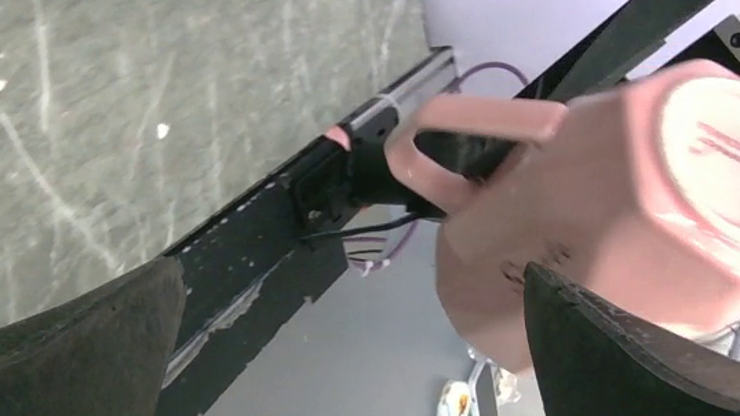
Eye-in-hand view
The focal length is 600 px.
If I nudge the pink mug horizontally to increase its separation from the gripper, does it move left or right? right
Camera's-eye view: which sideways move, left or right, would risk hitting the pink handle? right
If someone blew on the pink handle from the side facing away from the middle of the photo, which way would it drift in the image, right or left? left
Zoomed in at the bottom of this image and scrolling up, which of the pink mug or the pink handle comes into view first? the pink mug
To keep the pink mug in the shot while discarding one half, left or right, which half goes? left
